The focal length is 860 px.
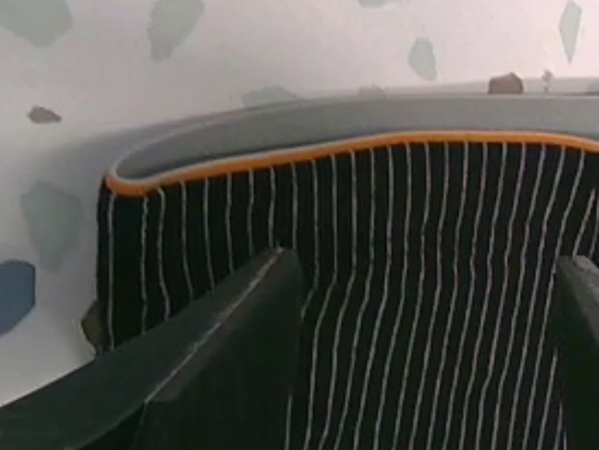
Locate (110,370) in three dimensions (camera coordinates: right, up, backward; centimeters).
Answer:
(-2.0, -1.5, -9.9)

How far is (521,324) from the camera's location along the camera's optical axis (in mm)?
215

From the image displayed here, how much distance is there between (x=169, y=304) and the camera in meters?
0.176

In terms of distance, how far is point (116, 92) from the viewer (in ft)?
0.557

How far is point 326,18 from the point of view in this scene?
181mm

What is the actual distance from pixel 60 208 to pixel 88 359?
0.031m

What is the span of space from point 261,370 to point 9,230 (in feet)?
0.228

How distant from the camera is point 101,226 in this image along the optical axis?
6.70 inches

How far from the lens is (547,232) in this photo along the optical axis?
207 mm

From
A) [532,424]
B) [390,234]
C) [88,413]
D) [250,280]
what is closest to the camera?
[88,413]

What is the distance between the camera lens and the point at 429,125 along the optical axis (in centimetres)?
19.5

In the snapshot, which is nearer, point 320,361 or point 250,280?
point 250,280

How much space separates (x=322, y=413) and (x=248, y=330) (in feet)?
0.302

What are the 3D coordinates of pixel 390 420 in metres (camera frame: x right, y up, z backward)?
(0.022, -0.046, -0.209)

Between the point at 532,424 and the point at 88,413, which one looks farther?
the point at 532,424

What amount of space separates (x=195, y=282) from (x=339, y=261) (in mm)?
31

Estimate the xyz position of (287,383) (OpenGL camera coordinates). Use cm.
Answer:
(-0.1, -2.5, -14.0)

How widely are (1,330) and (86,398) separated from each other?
0.294 feet

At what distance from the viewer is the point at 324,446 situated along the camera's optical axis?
204 millimetres

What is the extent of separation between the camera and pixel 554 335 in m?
0.221

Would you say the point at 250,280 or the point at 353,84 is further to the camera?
the point at 353,84

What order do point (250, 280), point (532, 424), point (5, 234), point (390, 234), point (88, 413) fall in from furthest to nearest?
point (532, 424)
point (390, 234)
point (5, 234)
point (250, 280)
point (88, 413)

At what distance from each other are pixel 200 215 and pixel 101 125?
2.5 centimetres
